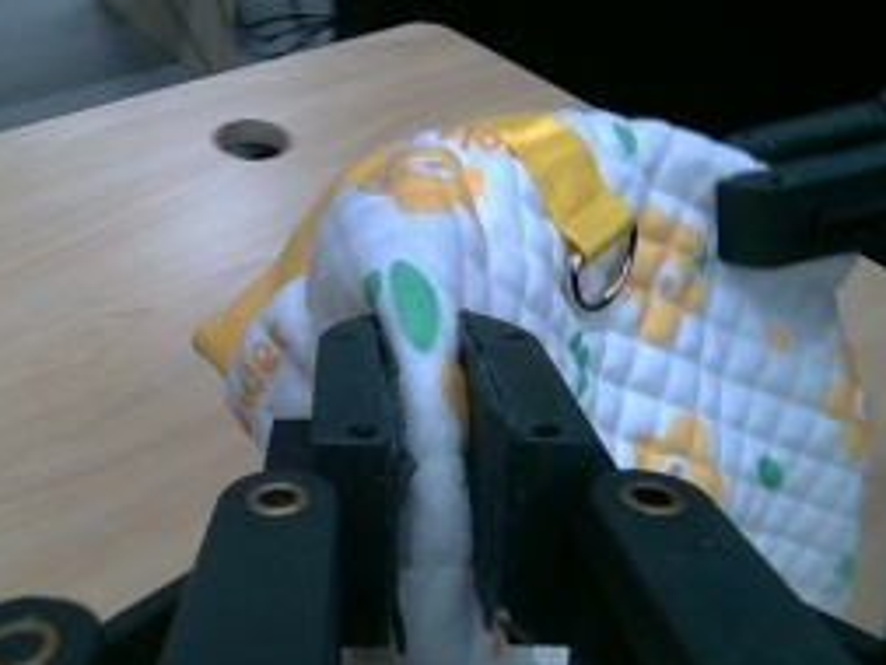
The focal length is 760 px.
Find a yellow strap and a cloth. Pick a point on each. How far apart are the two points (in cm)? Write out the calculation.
Yellow strap: pixel (593, 218), depth ≈ 16.4 cm
Cloth: pixel (705, 369), depth ≈ 18.0 cm
Difference in the image plane ≈ 4.6 cm
Depth difference = 18.0 - 16.4 = 1.6 cm
Straight-line distance = √(difference in the image plane² + depth difference²) = √(4.6² + 1.6²) = 4.9 cm
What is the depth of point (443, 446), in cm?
9.3
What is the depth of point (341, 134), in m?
0.506
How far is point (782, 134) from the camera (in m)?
0.181
